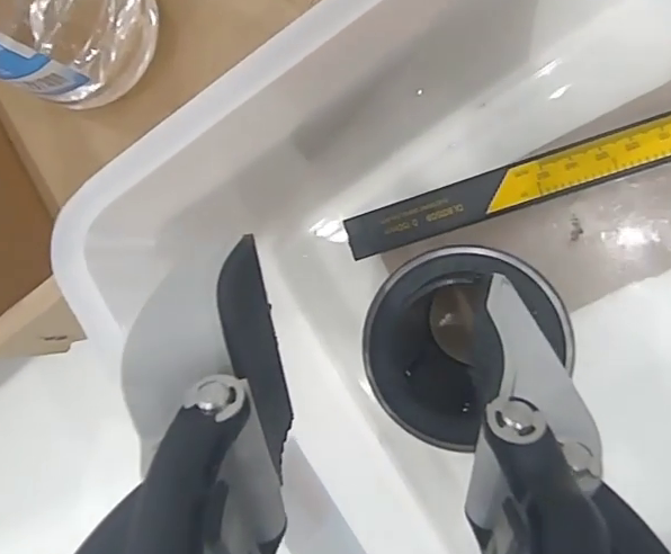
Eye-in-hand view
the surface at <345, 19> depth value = 0.107 m.
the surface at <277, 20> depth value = 0.212 m.
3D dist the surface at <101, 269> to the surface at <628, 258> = 0.166 m.
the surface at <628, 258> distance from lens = 0.182 m.
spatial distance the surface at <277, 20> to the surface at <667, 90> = 0.145 m.
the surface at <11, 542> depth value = 0.263 m.
